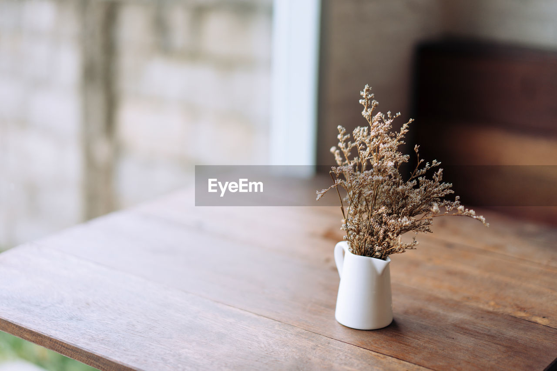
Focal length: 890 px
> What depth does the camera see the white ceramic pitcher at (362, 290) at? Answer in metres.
Approx. 0.926 metres
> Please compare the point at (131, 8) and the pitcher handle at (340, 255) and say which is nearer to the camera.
The pitcher handle at (340, 255)
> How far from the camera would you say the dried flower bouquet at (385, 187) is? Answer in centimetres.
Approx. 89.2 centimetres
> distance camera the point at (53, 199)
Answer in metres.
Approx. 1.310 metres
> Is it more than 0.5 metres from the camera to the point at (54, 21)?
Yep
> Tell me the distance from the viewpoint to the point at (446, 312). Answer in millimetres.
Approx. 989 millimetres
